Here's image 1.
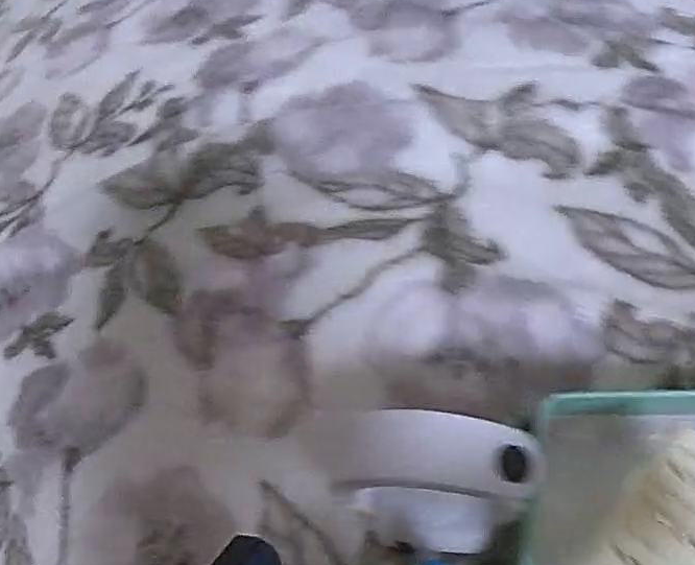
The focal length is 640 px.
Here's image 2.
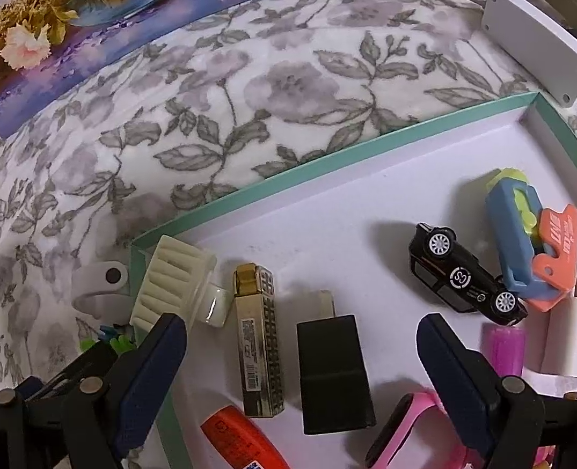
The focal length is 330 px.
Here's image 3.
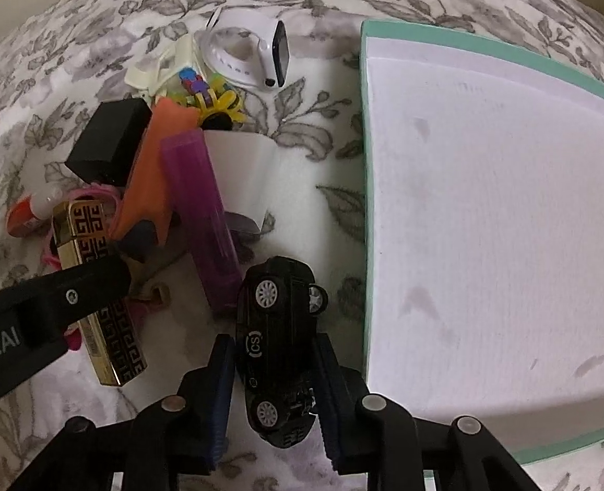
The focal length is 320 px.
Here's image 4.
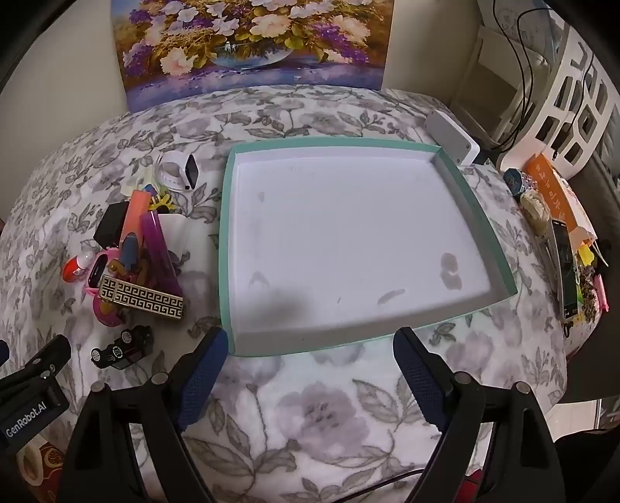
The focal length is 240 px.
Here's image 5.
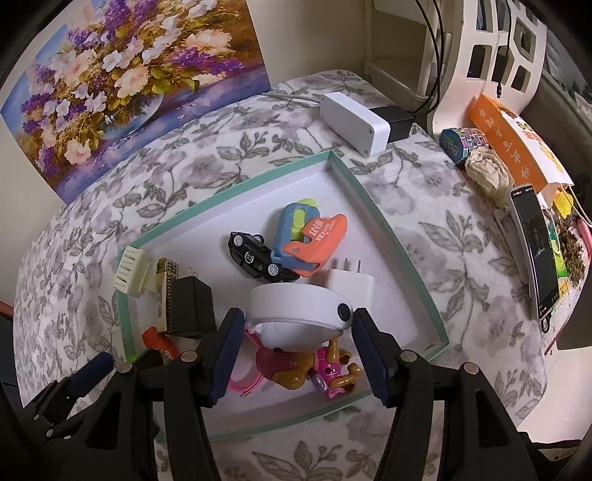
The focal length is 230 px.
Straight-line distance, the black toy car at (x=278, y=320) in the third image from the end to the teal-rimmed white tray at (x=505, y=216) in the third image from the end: 13 cm.
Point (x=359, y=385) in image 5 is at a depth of 17 cm.
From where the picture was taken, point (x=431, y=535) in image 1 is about 17 cm away.
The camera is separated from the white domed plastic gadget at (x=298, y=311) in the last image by 11 cm.
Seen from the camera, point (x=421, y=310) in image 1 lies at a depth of 22 cm.
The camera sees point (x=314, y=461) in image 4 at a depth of 14 cm.
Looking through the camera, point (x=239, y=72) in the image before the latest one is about 35 cm away.
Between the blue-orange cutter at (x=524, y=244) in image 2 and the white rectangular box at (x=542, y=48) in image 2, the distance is 18 cm.
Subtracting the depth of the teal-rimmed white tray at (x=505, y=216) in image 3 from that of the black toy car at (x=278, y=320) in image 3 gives -3 cm.
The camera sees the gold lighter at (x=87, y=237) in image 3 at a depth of 11 cm.
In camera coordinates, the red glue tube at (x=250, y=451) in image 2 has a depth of 14 cm.
